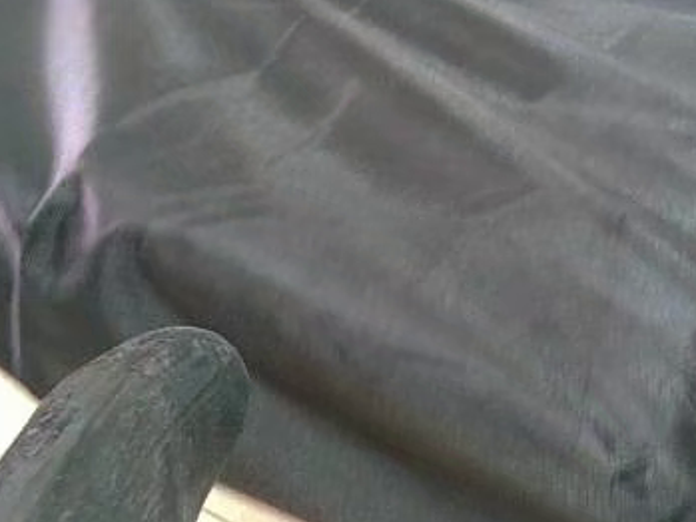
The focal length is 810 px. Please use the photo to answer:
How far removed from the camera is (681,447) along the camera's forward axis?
107mm

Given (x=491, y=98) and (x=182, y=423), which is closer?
(x=182, y=423)

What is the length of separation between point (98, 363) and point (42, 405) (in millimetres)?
11

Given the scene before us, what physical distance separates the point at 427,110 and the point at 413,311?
0.052 m

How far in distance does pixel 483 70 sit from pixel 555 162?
0.108 ft

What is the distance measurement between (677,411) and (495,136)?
0.214ft

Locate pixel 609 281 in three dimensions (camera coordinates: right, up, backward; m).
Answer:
(0.042, -0.003, -0.127)

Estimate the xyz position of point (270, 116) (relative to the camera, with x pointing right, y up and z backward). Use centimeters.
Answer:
(-1.6, 3.0, -16.9)

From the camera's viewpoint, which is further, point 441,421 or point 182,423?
point 441,421

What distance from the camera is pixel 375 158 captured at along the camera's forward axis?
0.156m

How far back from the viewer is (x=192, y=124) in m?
0.167

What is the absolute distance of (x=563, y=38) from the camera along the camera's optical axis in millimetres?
168

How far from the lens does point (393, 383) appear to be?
4.90 inches

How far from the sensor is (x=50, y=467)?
66mm

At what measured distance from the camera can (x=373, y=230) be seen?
5.59 inches

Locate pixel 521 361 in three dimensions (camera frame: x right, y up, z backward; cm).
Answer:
(2.6, -1.5, -11.9)

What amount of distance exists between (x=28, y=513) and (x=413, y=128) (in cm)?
11.4

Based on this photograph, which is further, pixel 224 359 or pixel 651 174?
pixel 651 174

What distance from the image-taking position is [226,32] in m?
0.188

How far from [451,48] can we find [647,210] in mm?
62

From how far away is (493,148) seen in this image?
0.152 metres
